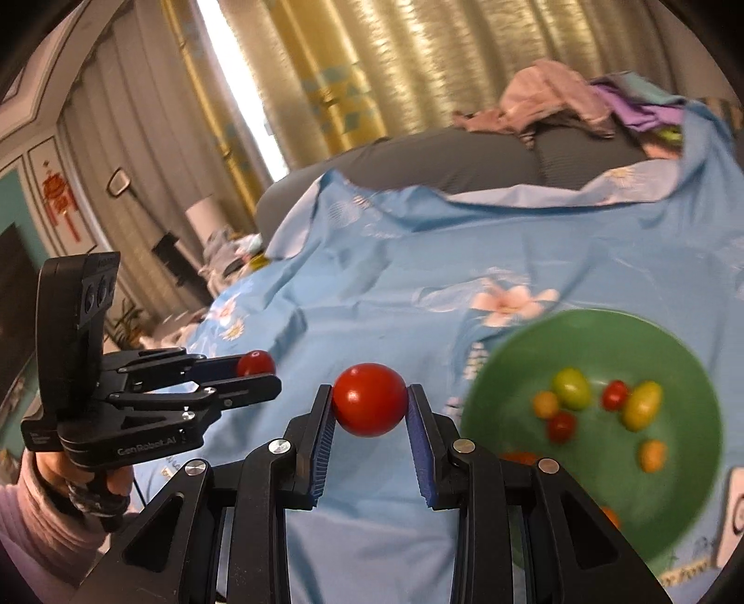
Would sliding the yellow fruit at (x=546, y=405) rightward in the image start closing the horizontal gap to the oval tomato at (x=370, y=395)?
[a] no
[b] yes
a
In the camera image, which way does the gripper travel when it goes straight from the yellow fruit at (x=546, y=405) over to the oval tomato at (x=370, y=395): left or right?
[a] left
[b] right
a
